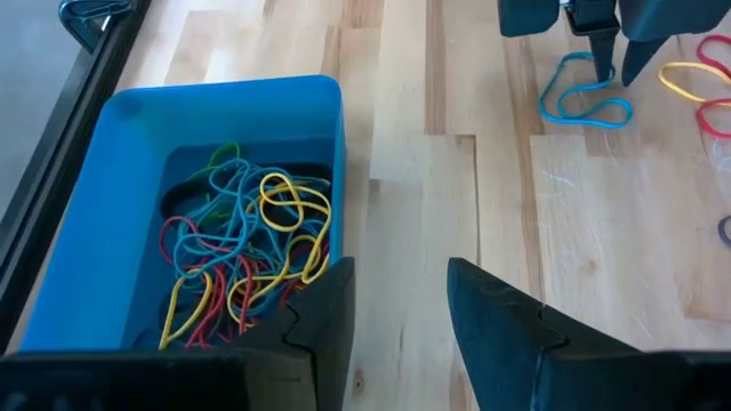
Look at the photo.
Q: Which object, the spot at (216, 203) or the spot at (533, 375), has more distance to the camera? Return JSON.
A: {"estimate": "spot at (216, 203)"}
Q: Tell me how far into the scene the teal bin near (136, 148) sits, measured from the camera. [m] Return JSON.
A: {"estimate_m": 0.307}
Q: Which object has the greater depth, the spot at (310, 267) or the spot at (53, 71)? Return JSON.
A: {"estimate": "spot at (53, 71)"}
Q: I need the depth offset of the spot at (75, 167) relative to the spot at (658, 244), please. [m] Return JSON.
A: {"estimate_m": 0.073}
Q: What is the distance between the camera and the spot at (393, 103) in m? Return JSON.
A: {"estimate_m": 0.335}
